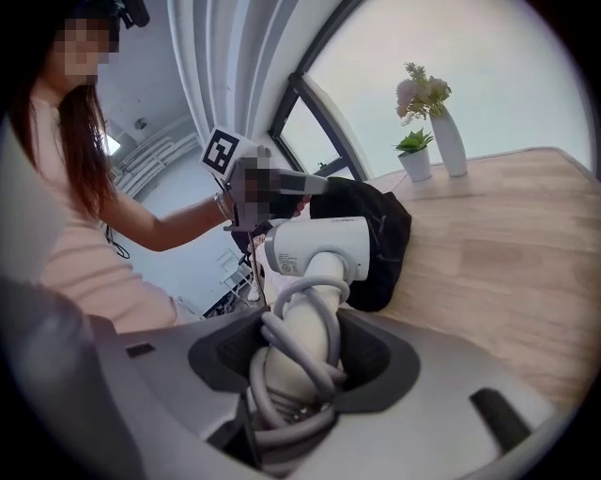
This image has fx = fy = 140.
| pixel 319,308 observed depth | 8.3 centimeters |
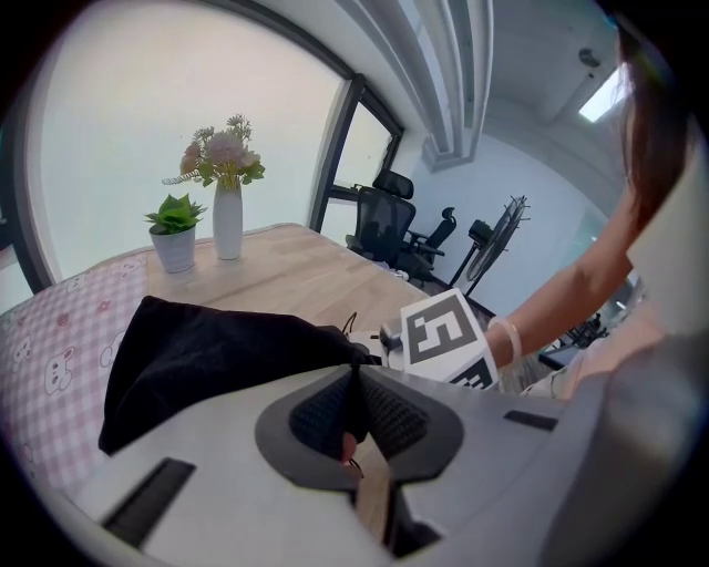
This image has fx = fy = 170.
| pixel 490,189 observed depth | 191.0 centimeters |
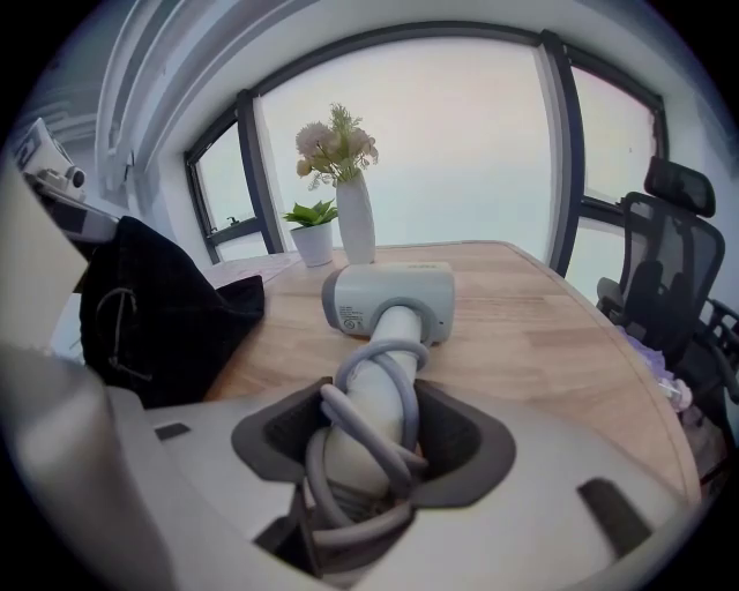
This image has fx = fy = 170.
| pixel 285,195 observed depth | 96.7 centimeters |
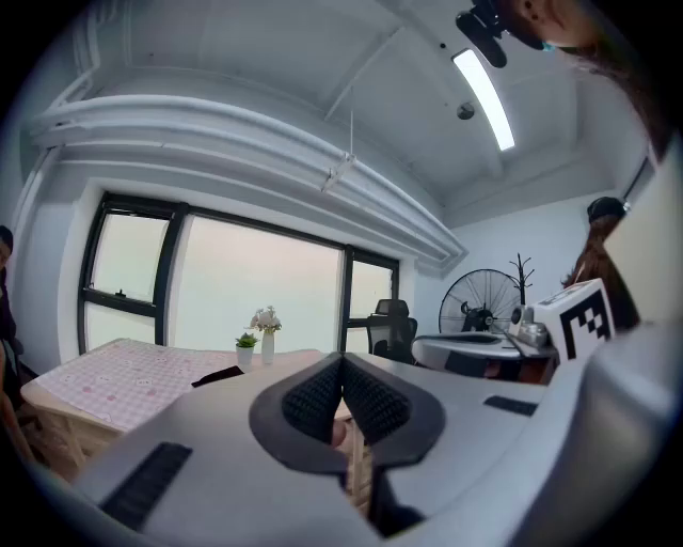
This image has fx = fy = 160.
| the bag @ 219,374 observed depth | 52.6 centimeters |
